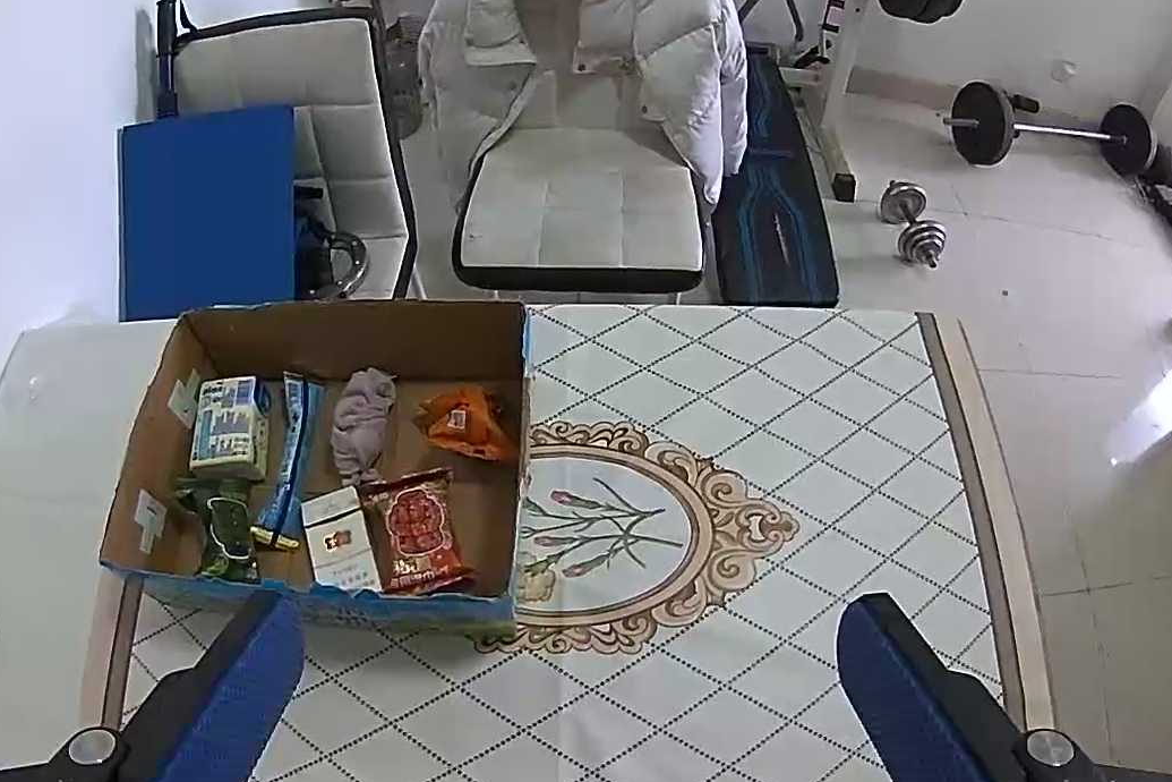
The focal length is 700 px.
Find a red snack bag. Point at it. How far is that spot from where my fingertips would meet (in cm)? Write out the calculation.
Where the fingertips would meet: pixel (573, 597), depth: about 12.9 cm
Red snack bag: pixel (418, 543), depth: about 54.4 cm
Forward = object depth - fingertip depth = 54.4 - 12.9 = 41.5 cm
Right of the fingertips: about -12.1 cm
Down from the fingertips: about 7.5 cm
Straight-line distance = sqrt(forward^2 + right^2 + down^2) = sqrt(41.5^2 + (-12.1)^2 + 7.5^2) = 43.9 cm
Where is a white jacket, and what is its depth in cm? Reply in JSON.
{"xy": [658, 10], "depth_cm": 110.3}
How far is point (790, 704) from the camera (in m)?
0.51
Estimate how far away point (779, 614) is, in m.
0.55
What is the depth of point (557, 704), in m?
0.51
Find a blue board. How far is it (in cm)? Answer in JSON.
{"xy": [205, 185], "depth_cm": 95.4}
